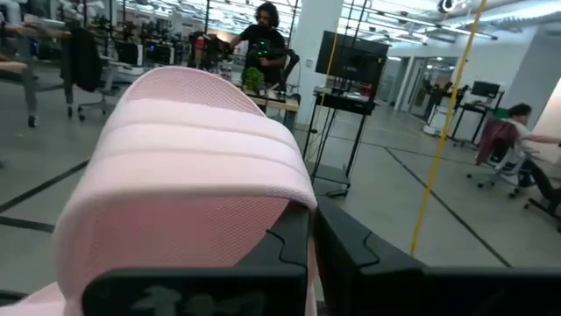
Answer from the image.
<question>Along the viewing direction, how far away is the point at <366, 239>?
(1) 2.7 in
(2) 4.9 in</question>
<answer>(1)</answer>
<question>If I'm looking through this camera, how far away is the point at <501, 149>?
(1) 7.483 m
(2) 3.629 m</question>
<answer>(2)</answer>
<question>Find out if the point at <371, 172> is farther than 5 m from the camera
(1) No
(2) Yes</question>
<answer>(1)</answer>
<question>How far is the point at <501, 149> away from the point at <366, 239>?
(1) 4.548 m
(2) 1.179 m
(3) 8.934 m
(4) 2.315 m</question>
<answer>(1)</answer>
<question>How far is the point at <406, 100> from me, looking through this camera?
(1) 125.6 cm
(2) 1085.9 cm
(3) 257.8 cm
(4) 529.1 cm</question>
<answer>(4)</answer>
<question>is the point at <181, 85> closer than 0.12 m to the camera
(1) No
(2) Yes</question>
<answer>(1)</answer>
